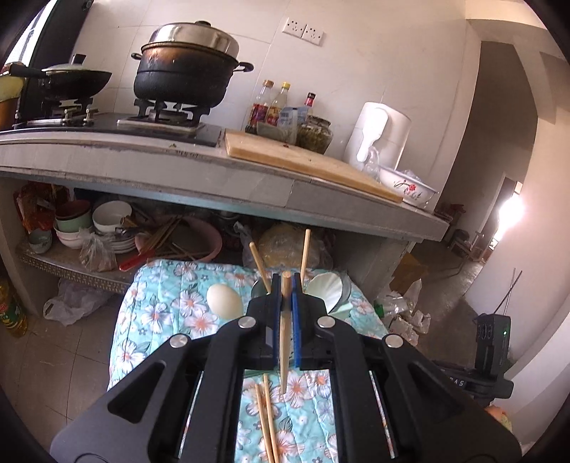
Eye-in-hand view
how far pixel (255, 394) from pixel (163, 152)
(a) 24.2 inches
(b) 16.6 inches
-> b
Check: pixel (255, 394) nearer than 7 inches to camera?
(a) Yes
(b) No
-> b
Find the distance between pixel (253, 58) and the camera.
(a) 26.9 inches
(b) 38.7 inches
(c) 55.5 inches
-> a
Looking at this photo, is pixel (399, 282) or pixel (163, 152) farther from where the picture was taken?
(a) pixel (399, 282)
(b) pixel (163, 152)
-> a
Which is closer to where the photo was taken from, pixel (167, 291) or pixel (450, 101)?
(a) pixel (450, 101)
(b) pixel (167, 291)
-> b
